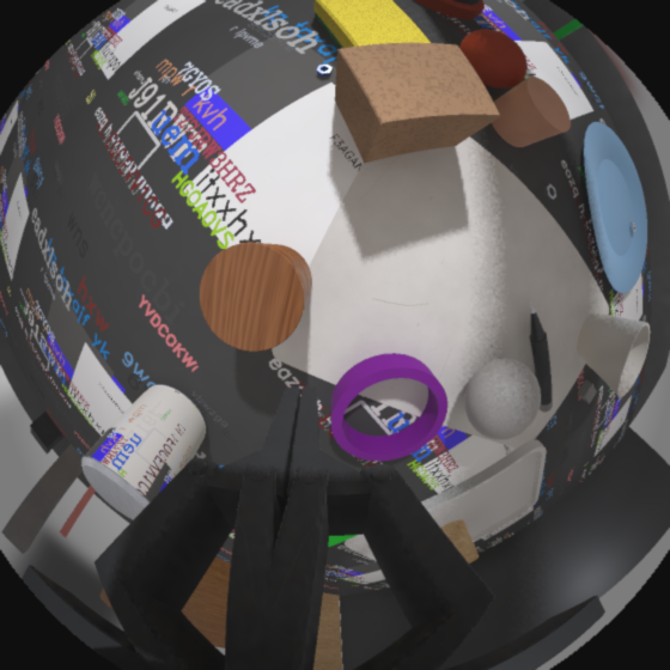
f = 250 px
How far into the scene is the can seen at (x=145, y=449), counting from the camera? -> about 12.2 cm
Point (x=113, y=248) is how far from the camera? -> about 14.5 cm
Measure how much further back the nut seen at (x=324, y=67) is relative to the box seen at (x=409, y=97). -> about 2.9 cm
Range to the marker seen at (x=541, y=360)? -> about 17.5 cm
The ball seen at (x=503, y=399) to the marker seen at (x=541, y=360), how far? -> about 8.8 cm
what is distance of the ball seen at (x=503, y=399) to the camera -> about 13.9 cm
